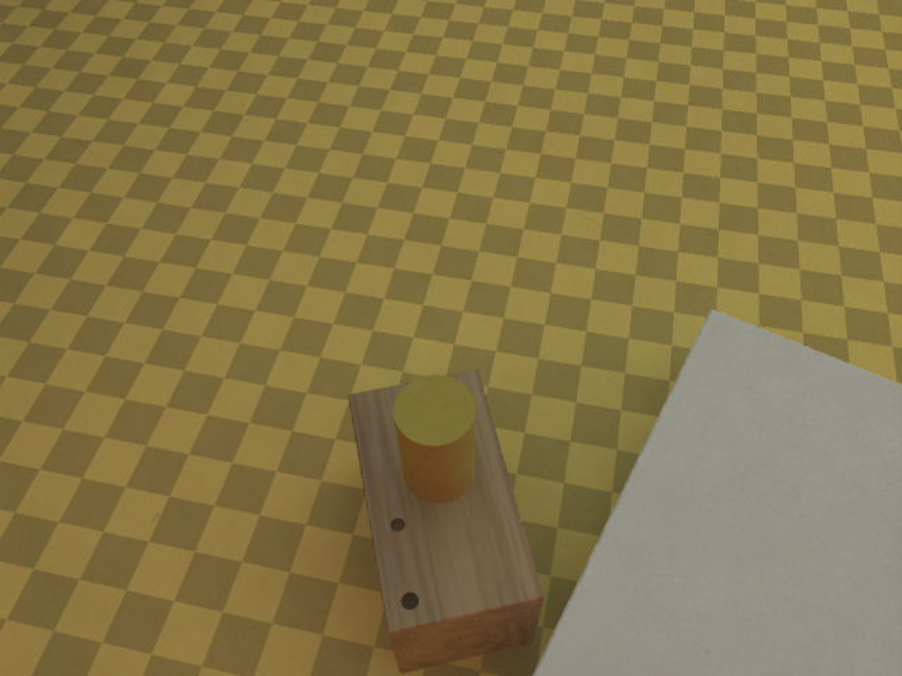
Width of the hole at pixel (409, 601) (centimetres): 0.6
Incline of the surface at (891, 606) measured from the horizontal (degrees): 0
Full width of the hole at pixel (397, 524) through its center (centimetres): 0.5
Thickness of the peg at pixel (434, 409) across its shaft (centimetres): 2.5
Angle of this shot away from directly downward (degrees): 36
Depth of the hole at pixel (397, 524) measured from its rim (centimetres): 0.4
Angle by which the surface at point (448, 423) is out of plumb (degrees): 90
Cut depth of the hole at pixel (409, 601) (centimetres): 0.7
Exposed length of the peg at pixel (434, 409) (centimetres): 4.1
